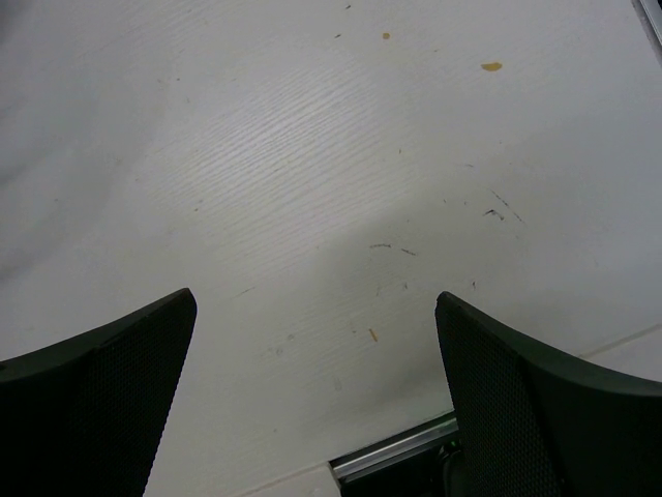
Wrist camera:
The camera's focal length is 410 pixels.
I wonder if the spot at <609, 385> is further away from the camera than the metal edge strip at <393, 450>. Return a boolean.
false

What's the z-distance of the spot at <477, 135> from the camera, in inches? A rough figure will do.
12

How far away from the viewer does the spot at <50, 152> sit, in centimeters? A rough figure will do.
34

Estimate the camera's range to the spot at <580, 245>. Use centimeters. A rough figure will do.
30

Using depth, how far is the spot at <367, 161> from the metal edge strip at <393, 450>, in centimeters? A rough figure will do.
23

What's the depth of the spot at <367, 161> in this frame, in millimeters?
308

